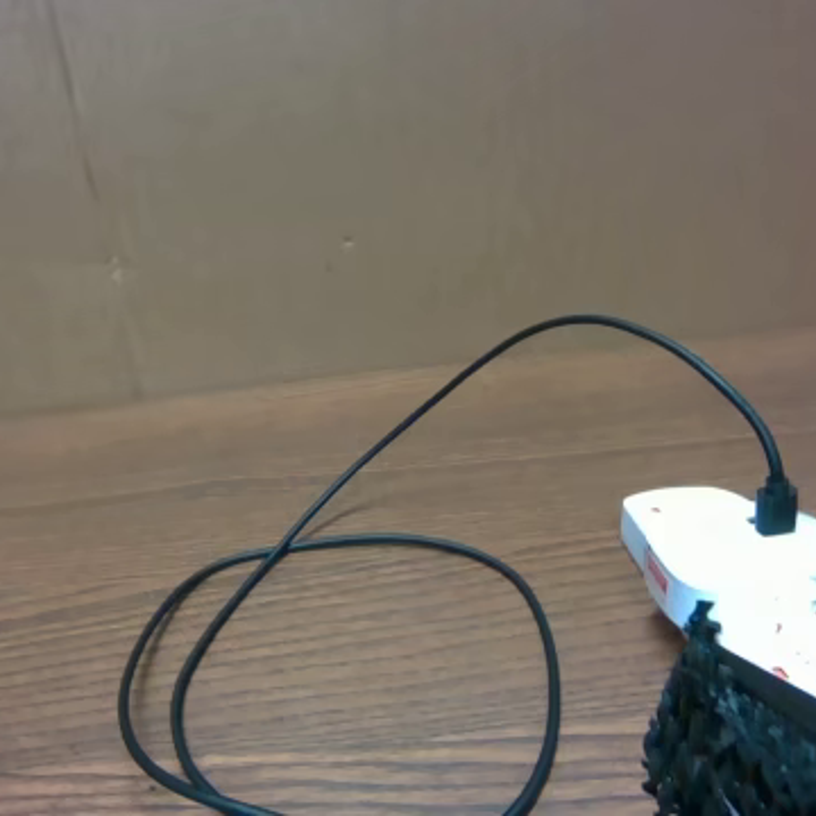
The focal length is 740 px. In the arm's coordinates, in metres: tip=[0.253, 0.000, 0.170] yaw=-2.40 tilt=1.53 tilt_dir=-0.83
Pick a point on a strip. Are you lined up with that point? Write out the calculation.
Strip: at (774, 601)
Going straight down, the gripper lands: below the picture
Error right in the picture ~ 0.160 m
Error up in the picture ~ 0.150 m
Picture right, in the arm's axes = (cos(yaw), sin(yaw)) = (cos(-2.40), sin(-2.40)) = (-0.737, -0.675)
Picture up, in the arm's axes = (-sin(yaw), cos(yaw)) = (0.675, -0.737)
Move = error right * picture right + error up * picture up = 0.160 * (-0.737, -0.675) + 0.150 * (0.675, -0.737) = (-0.017, -0.219) m
New position = tip + move = (0.253, 0.000) + (-0.017, -0.219) = (0.236, -0.219) m
Length of the move = sqrt((-0.017)**2 + (-0.219)**2) = 0.220 m
Lined up (within 0.02 m)? 0.220 >= 0.02, so no
